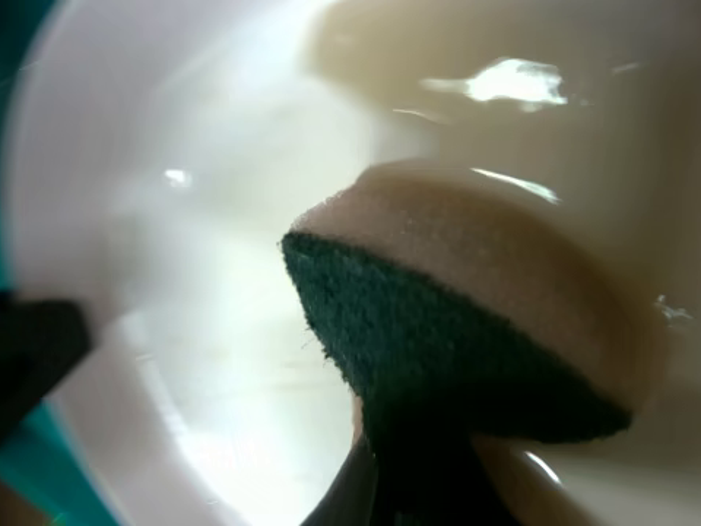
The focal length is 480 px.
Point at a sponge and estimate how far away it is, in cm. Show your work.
Position in the image: (472, 326)
Edge pixels: (345, 378), (611, 290)
Apparent span = √((611 − 345)² + (378 − 290)²) = 280 px
Actual span ≈ 4.8 cm
Depth = focal length × actual span ÷ apparent span = 480 × 4.8 ÷ 280 = 8.2 cm
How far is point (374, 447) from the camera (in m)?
0.076
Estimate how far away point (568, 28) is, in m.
0.066
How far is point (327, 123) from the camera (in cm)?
8.5
